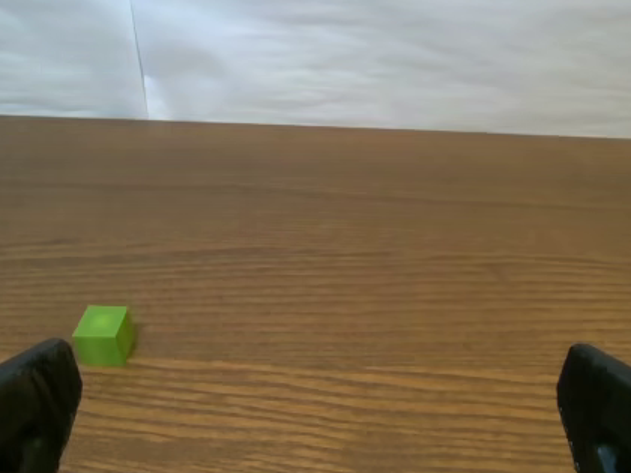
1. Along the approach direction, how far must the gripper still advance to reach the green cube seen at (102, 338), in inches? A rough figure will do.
about 6 in
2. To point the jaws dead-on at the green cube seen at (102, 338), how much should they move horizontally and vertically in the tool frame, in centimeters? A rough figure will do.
left 13 cm / down 13 cm
